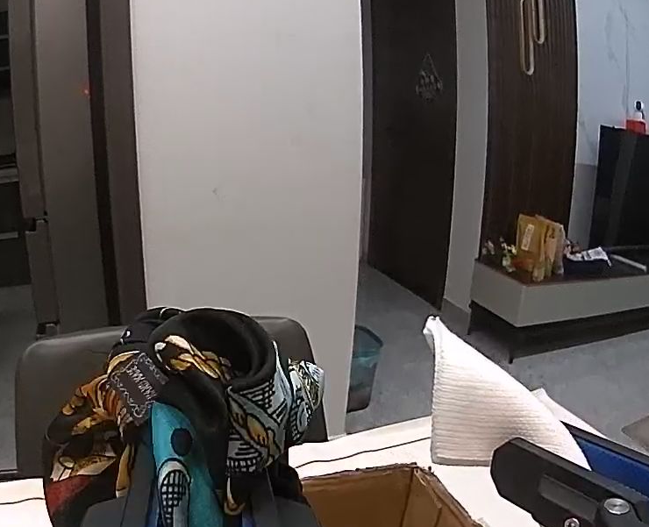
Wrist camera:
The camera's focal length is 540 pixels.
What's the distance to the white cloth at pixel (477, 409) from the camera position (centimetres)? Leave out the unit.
15.1

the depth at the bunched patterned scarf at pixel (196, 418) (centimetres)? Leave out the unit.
9.4

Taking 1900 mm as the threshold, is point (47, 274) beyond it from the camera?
No.

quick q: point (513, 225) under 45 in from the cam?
No.

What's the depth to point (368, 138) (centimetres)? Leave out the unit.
368.5

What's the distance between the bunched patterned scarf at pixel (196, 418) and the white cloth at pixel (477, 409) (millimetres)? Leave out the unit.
90

